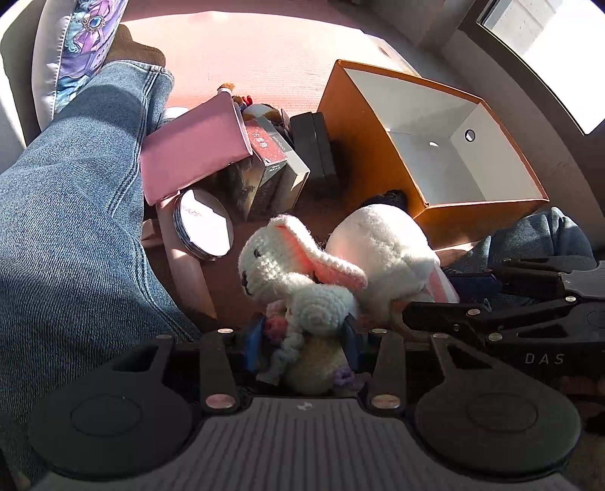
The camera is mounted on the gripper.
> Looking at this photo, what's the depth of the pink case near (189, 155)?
It's about 214 millimetres away.
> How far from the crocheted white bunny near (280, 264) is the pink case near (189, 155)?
Roughly 130 millimetres in a straight line.
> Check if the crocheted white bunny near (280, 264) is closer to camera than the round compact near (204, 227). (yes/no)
yes
